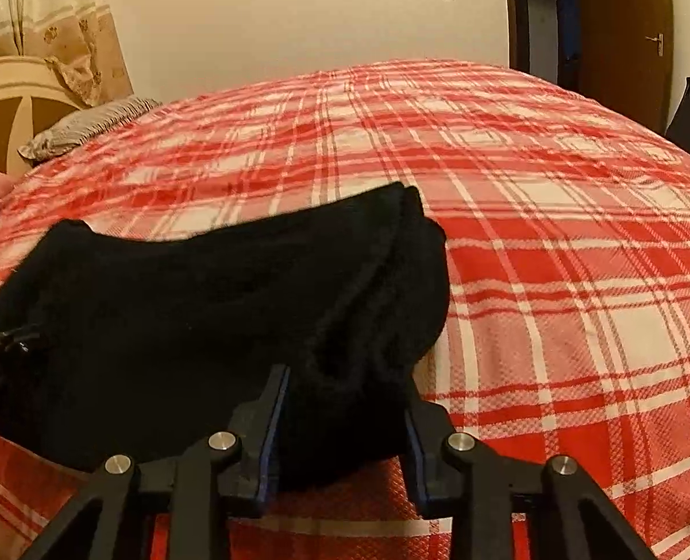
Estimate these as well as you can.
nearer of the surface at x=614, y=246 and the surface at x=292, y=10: the surface at x=614, y=246
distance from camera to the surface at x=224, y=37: 5.1 feet
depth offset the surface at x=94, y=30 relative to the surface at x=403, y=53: -2.3 feet
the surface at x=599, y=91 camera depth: 5.6 feet
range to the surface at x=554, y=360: 0.5 feet
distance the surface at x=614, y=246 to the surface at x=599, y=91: 8.2 feet
